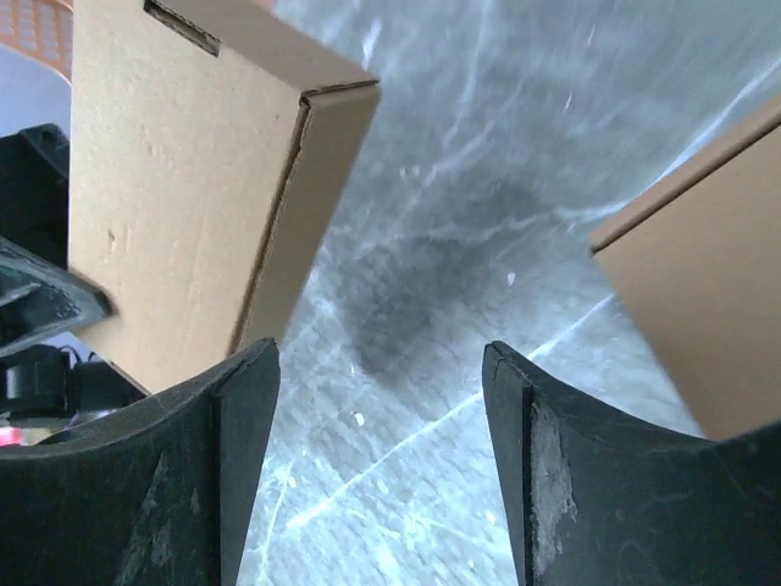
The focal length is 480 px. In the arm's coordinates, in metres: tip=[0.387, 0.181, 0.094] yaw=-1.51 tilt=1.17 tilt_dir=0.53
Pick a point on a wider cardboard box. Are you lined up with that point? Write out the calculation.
Wider cardboard box: at (702, 305)
Going straight down, the gripper lands at: (531, 340)
Gap right in the picture ≈ 0.082 m
Gap up in the picture ≈ 0.010 m
Picture right, in the arm's axes = (cos(yaw), sin(yaw)) = (cos(-1.51), sin(-1.51)) = (0.061, -0.998)
Picture up, in the arm's axes = (-sin(yaw), cos(yaw)) = (0.998, 0.061)
Move = gap right × picture right + gap up × picture up = 0.082 × (0.061, -0.998) + 0.010 × (0.998, 0.061) = (0.015, -0.081) m
Goal = tip + move = (0.387, 0.181) + (0.015, -0.081) = (0.402, 0.100) m
Length of the move = √(0.015² + (-0.081)²) = 0.082 m
Lined up (within 0.02 m)? 0.082 ≥ 0.02, so no
